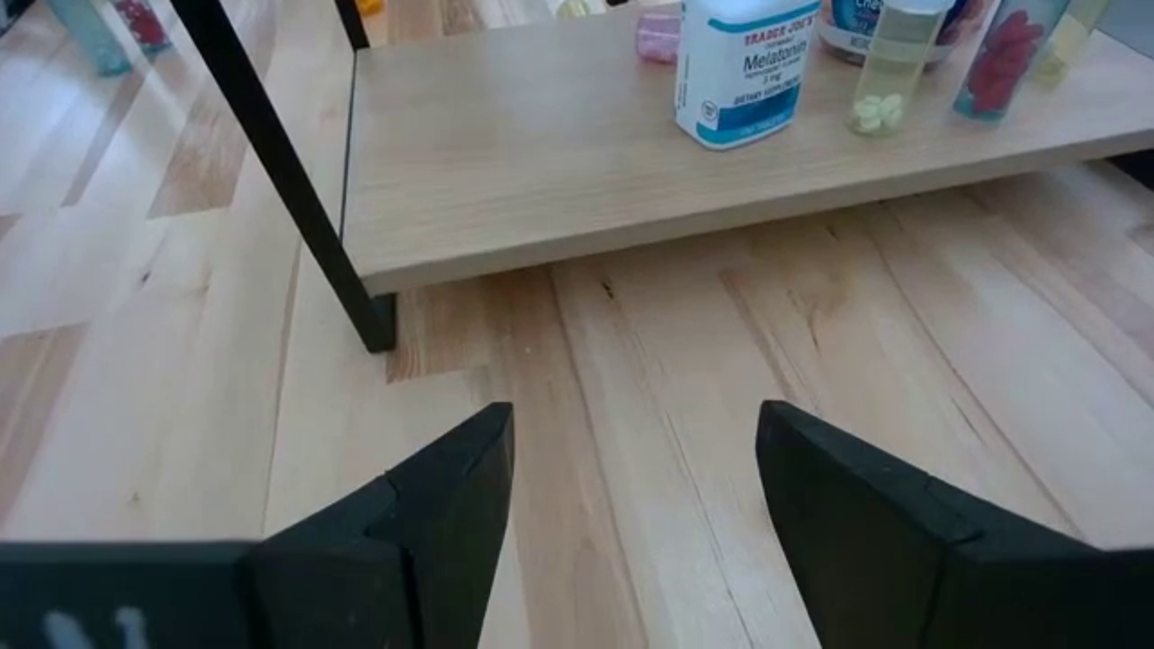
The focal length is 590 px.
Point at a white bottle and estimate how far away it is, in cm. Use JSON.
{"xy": [743, 47], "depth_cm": 22.8}
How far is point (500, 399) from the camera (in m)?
0.239
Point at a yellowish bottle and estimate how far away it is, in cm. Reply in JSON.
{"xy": [1068, 42], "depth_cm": 27.9}
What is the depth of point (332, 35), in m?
0.471
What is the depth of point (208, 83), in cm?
42.2
